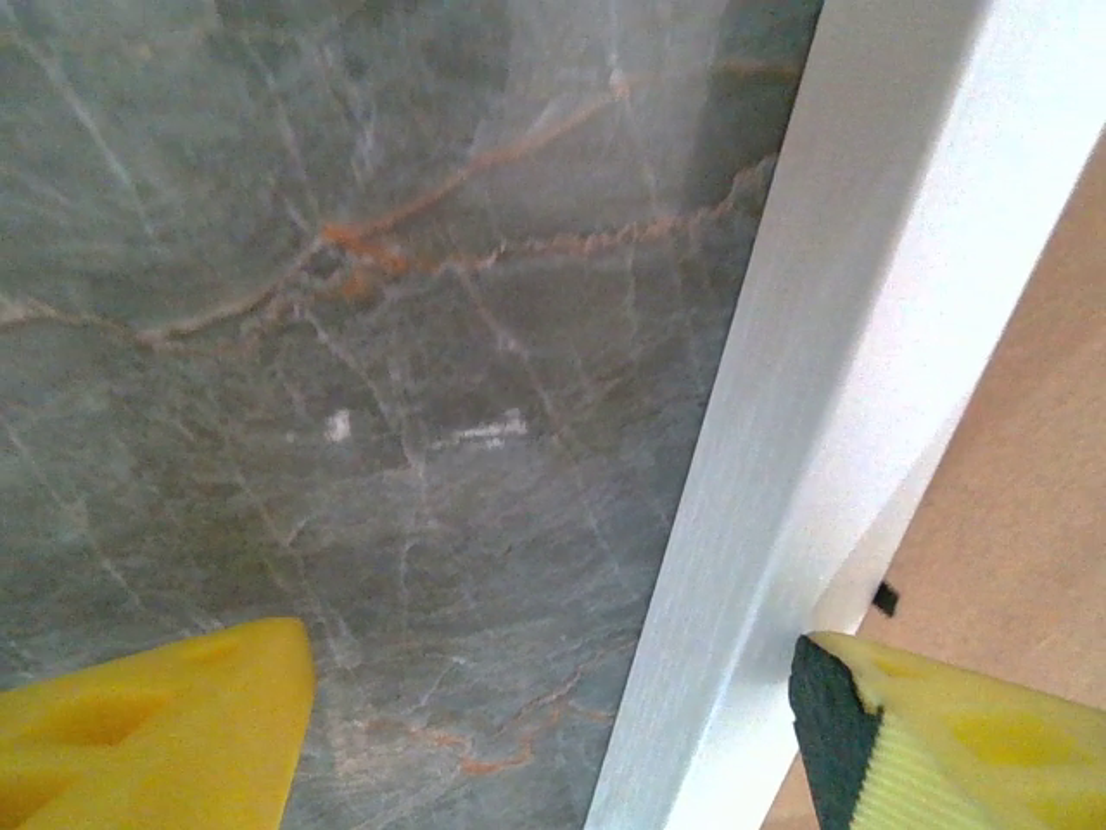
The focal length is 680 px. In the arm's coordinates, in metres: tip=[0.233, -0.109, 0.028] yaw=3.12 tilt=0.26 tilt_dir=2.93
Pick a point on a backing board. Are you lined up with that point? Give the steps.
Backing board: at (1020, 519)
Going straight down, the gripper lands at: (523, 577)
Error right in the image ≈ 0.098 m
Error up in the image ≈ -0.008 m, ignoring height (the point only appears above the landing spot because of the viewpoint)
Image right, in the arm's axes = (cos(yaw), sin(yaw)) = (cos(3.12), sin(3.12)) = (-1.000, 0.022)
Image up, in the arm's axes = (-sin(yaw), cos(yaw)) = (-0.022, -1.000)
Move = error right × image right + error up × image up = 0.098 × (-1.000, 0.022) + (-0.008) × (-0.022, -1.000) = (-0.098, 0.010) m
New position = tip + move = (0.233, -0.109) + (-0.098, 0.010) = (0.135, -0.099) m
Distance to move = √((-0.098)² + 0.010²) = 0.099 m
Lined up (within 0.02 m)? 0.099 ≥ 0.02, so no
